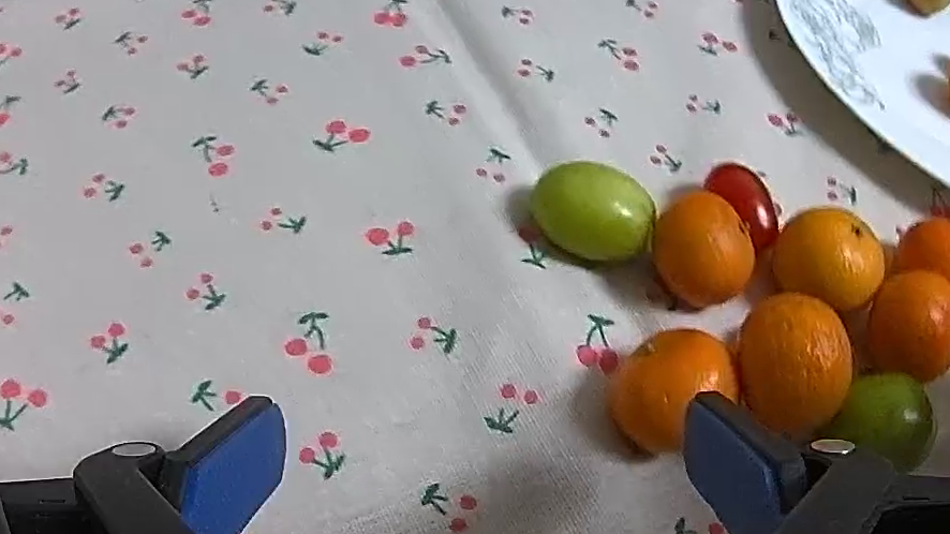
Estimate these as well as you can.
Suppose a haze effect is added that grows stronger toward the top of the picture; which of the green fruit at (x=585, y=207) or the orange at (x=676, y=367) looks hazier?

The green fruit.

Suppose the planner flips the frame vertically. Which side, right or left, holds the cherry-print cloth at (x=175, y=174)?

Left.

